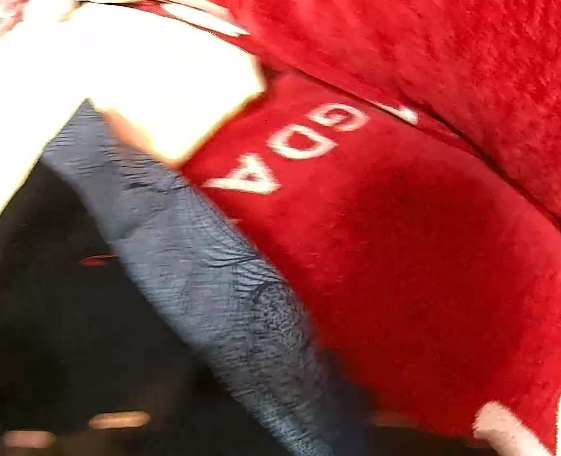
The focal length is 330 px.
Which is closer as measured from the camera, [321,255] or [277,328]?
[277,328]

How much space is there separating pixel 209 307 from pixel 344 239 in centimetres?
6.8

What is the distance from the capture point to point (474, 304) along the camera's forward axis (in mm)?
128

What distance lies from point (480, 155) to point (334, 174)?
0.286ft

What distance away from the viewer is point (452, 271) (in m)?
0.135

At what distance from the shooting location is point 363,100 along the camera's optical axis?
7.39 inches

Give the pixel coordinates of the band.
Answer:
(222,275)

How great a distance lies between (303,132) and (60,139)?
16.8 centimetres

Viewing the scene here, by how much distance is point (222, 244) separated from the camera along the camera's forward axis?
131mm

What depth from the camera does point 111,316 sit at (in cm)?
12.7

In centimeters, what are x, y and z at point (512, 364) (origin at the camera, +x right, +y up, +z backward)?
(11.0, -5.7, -11.4)

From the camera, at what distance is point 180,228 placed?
0.137 metres

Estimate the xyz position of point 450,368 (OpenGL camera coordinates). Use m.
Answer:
(0.074, -0.057, -0.117)

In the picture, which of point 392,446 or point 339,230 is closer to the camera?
point 392,446

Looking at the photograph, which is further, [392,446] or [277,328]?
[277,328]

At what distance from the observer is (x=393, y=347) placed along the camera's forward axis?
0.408ft

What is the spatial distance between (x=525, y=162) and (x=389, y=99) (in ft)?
0.286

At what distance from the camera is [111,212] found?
0.147 metres
